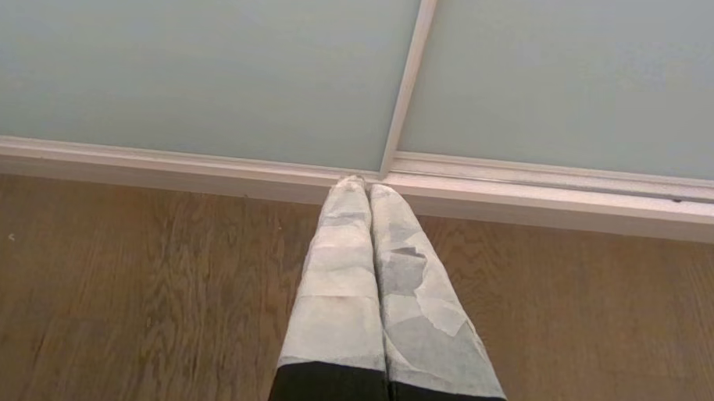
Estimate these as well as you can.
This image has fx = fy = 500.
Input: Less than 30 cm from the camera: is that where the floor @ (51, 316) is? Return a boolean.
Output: False
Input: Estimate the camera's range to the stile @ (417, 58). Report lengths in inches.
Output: Approx. 20.8 in.
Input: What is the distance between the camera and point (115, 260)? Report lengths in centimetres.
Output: Approx. 69.7 cm.
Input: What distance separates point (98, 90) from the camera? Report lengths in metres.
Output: Approx. 0.597 m.
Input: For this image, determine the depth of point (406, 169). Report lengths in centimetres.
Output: Approx. 70.4 cm.
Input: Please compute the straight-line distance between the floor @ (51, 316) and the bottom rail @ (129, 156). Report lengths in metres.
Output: Approx. 0.248 m.
